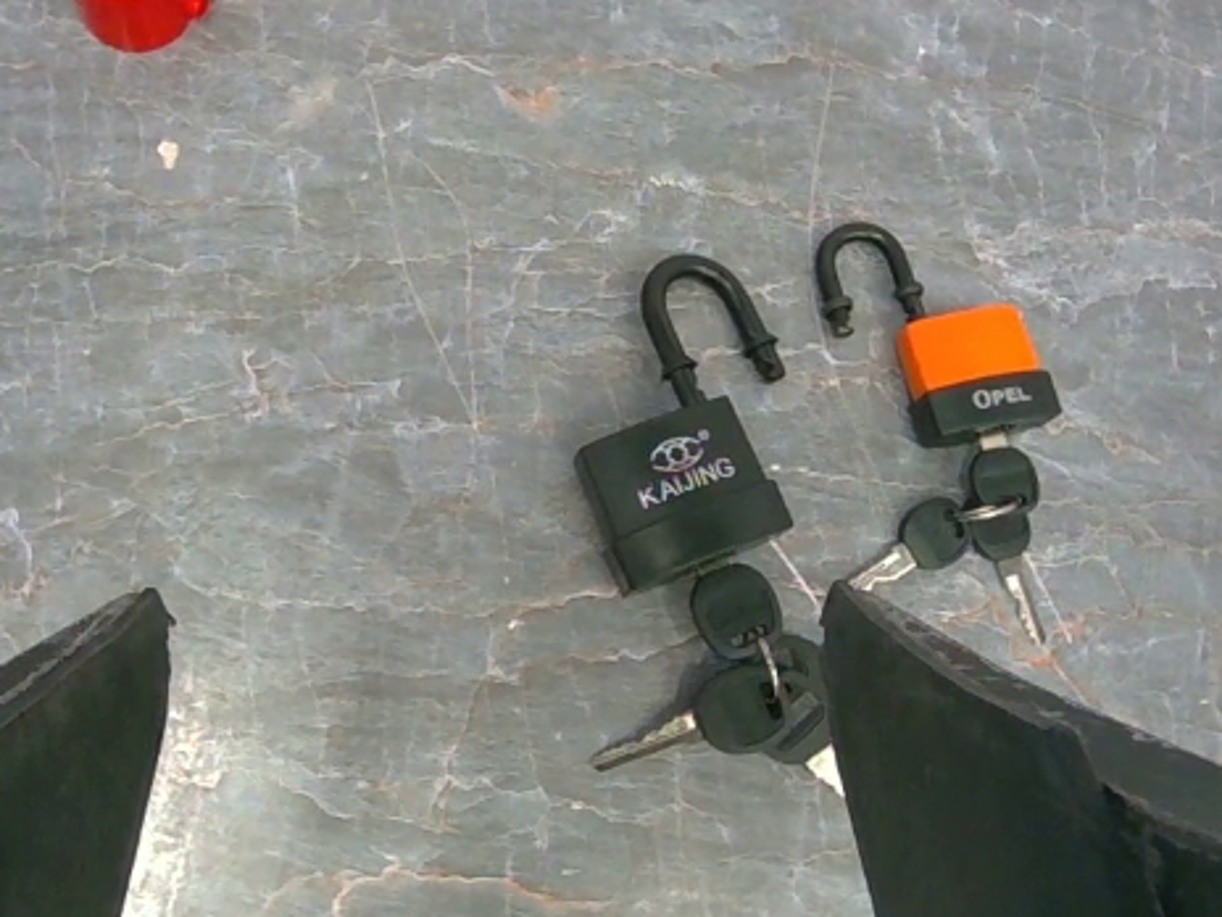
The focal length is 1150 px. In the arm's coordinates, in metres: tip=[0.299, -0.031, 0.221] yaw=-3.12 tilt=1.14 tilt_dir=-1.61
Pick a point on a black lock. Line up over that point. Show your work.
Black lock: at (686, 501)
Where the gripper would land: (411, 713)
Offset right in the image ≈ 0.079 m
Offset up in the image ≈ 0.062 m
Image right, in the arm's axes = (cos(yaw), sin(yaw)) = (cos(-3.12), sin(-3.12)) = (-1.000, -0.022)
Image up, in the arm's axes = (-sin(yaw), cos(yaw)) = (0.022, -1.000)
Move = offset right × image right + offset up × image up = 0.079 × (-1.000, -0.022) + 0.062 × (0.022, -1.000) = (-0.078, -0.064) m
Target = tip + move = (0.299, -0.031) + (-0.078, -0.064) = (0.221, -0.095) m
Length of the move = √((-0.078)² + (-0.064)²) = 0.101 m
Lined up already (within 0.02 m)? 0.101 ≥ 0.02, so no
